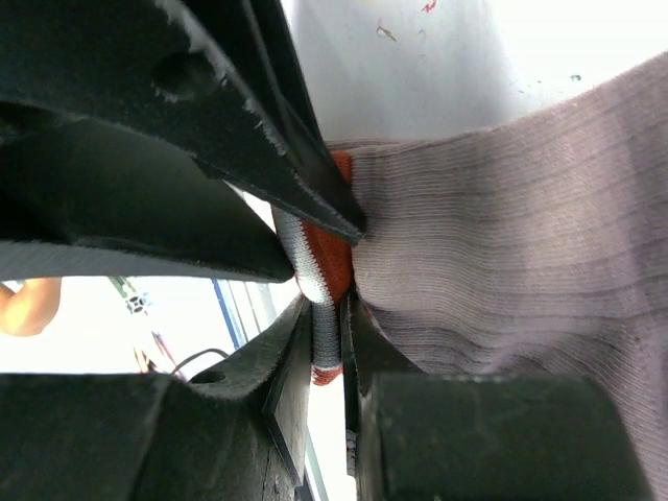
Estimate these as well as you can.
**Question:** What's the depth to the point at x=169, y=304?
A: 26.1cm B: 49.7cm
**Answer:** B

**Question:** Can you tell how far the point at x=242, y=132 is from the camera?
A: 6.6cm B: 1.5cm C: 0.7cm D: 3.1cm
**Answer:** A

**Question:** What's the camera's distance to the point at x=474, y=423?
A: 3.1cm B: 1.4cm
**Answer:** A

